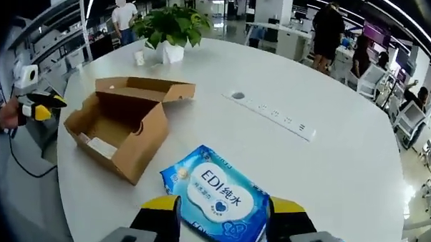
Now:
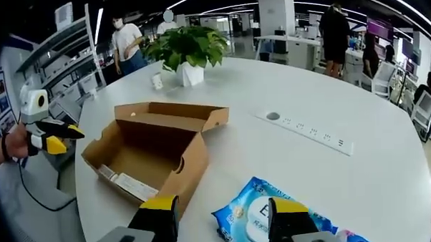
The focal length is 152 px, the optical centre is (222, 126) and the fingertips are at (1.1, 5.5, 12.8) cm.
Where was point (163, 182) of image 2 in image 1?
[122, 141]
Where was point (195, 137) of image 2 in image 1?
[156, 106]
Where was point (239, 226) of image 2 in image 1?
[182, 186]
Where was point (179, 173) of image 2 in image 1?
[138, 135]
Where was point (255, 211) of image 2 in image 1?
[197, 175]
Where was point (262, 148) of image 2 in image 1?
[219, 122]
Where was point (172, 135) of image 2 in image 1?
[139, 105]
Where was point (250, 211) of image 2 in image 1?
[193, 174]
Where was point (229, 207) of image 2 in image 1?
[174, 167]
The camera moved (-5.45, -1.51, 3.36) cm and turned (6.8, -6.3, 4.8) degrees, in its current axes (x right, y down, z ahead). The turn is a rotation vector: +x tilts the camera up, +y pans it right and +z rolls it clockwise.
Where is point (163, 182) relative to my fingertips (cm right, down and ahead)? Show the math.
Match in image 1: (122, 141)
Lens distortion: too large to triangulate
Depth by eye ≈ 28.4 cm
Right of the camera ≈ -12.3 cm
Down from the camera ≈ 11.7 cm
From the fingertips = (right, down, depth) - fingertips = (-12.3, 11.7, 28.4) - (1.1, 5.5, 12.8) = (-13.4, 6.2, 15.6) cm
Between the fingers? no
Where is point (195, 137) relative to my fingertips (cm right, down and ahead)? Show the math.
Match in image 1: (156, 106)
Lens distortion: too large to triangulate
Depth by eye ≈ 25.3 cm
Right of the camera = (x - centre x) * depth / focal length = (195 - 222) * 25.3 / 152 = -4.5 cm
Down from the camera = (y - centre y) * depth / focal length = (137 - 126) * 25.3 / 152 = 1.8 cm
From the fingertips = (right, down, depth) - fingertips = (-4.5, 1.8, 25.3) - (1.1, 5.5, 12.8) = (-5.6, -3.7, 12.5) cm
Between the fingers? no
